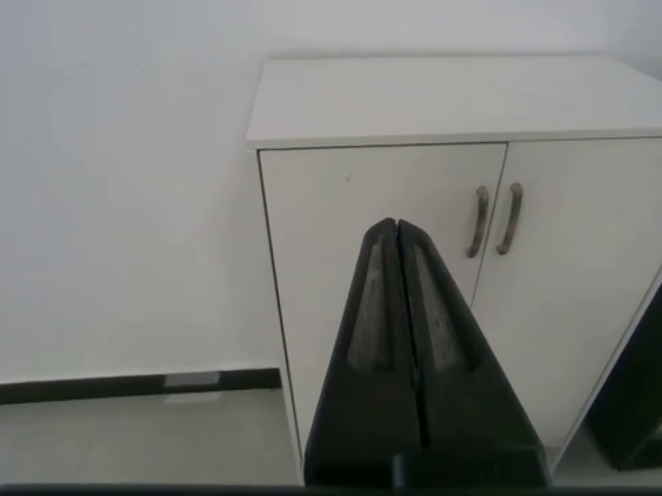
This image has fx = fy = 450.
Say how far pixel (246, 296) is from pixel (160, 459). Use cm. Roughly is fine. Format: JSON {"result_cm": 33}
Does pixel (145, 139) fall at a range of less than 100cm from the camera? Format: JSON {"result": true}
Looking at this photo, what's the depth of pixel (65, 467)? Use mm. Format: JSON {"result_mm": 797}
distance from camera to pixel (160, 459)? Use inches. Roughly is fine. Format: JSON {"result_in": 32}
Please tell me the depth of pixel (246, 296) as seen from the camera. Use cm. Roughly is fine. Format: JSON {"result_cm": 77}
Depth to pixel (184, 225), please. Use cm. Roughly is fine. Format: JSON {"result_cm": 67}
